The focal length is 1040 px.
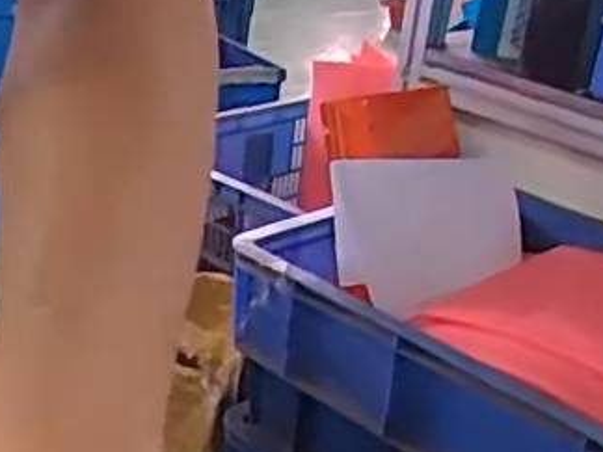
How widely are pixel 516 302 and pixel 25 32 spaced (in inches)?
32.54

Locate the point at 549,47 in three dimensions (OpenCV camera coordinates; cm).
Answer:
(26.4, -19.1, 112.3)

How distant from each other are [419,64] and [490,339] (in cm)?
32.9

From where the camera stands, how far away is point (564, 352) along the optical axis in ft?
3.37

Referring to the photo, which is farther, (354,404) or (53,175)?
(354,404)

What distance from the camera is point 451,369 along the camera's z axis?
2.731 ft

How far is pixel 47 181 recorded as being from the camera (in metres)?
0.28

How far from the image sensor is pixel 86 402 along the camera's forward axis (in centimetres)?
23.6

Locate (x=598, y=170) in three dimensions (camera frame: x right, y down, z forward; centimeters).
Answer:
(30.6, -5.8, 108.9)

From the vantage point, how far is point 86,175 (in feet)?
0.96

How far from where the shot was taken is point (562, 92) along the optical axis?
1.10 m

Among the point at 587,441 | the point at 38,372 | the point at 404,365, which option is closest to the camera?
the point at 38,372

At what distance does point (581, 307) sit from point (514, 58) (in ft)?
0.93

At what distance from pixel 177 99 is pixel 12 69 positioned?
0.208 feet

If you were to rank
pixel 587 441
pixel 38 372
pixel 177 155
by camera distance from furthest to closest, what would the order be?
pixel 587 441, pixel 177 155, pixel 38 372

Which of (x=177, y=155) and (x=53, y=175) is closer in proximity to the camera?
(x=53, y=175)

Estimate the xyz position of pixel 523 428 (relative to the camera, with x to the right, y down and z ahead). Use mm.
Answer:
(167, 153, 788)

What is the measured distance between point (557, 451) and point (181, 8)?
0.54 meters

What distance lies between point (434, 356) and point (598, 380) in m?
0.23

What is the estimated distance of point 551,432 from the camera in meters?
0.78

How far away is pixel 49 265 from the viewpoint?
26.7 centimetres

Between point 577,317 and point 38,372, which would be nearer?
point 38,372

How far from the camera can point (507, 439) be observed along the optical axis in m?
0.79
